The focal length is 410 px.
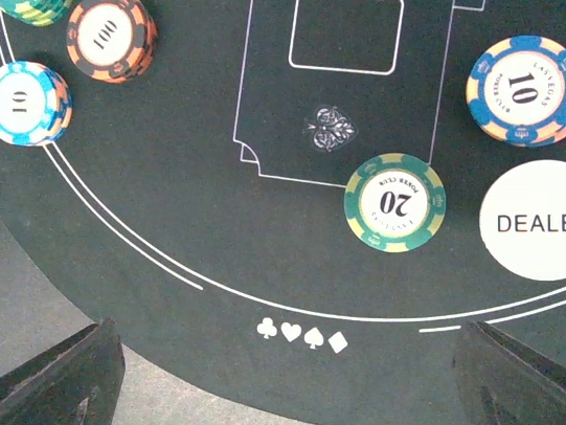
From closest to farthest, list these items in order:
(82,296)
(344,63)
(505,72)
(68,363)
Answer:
(68,363)
(505,72)
(344,63)
(82,296)

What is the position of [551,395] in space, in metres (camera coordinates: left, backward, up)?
(-0.041, -0.063, -0.028)

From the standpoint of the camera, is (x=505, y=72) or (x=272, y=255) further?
(x=272, y=255)

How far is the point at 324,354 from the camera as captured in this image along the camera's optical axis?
0.606ft

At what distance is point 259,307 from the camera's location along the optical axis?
7.44 inches

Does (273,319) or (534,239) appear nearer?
(534,239)

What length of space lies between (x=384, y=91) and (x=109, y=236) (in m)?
0.147

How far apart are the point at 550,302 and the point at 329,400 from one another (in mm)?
102

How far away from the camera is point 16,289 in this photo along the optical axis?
21.5 centimetres

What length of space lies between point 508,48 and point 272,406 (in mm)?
181

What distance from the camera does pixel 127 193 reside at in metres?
0.198

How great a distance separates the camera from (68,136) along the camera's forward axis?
202 millimetres

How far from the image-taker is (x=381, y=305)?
0.179 meters

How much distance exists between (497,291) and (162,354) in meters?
0.154

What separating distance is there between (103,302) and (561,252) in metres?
0.206

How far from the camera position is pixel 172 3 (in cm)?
18.8

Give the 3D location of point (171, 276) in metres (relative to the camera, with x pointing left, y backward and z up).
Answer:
(0.054, -0.196, -0.031)

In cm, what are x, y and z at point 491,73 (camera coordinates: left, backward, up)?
(-8.0, -15.6, 5.3)

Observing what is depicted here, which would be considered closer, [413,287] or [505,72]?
[505,72]

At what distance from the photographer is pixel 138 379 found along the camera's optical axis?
0.673 feet

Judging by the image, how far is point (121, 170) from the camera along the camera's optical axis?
19.8cm

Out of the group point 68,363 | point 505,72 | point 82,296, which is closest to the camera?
point 68,363

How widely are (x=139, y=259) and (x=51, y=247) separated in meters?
0.050
